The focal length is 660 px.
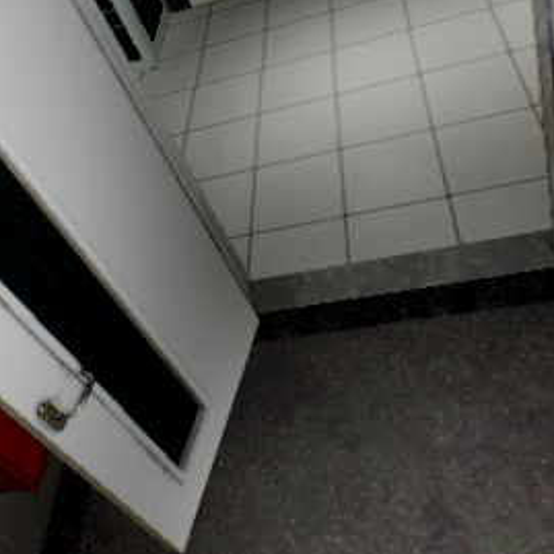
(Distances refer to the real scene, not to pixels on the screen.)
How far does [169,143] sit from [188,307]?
2.12 feet

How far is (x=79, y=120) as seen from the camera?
74.2 inches

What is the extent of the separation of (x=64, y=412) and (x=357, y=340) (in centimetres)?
138

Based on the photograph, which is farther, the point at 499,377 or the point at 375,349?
the point at 375,349

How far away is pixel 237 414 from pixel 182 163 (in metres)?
1.06

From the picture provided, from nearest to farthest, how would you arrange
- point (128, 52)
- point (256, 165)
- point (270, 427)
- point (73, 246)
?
point (73, 246) < point (270, 427) < point (256, 165) < point (128, 52)

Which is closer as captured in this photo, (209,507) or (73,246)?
(73,246)

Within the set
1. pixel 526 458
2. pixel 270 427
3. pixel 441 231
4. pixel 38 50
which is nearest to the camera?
pixel 38 50

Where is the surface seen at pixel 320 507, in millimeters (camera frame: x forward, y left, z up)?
(2546, -141, -787)

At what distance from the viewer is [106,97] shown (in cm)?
199

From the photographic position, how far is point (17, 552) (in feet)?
8.67

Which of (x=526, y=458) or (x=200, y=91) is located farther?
(x=200, y=91)

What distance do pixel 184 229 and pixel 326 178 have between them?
4.20ft

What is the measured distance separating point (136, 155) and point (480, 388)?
1.52 m

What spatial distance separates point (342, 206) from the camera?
336 centimetres

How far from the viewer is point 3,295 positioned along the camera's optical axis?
167 centimetres

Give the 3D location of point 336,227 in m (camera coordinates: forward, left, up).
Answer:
(3.30, -0.29, 0.26)

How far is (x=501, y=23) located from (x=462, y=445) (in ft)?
8.44

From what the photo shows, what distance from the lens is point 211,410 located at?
8.94ft

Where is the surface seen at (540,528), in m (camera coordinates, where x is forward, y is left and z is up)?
(2.30, -0.81, -0.75)

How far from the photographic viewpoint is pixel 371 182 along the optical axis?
3.40 metres

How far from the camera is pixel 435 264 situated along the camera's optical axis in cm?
299

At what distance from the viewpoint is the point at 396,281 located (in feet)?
9.86
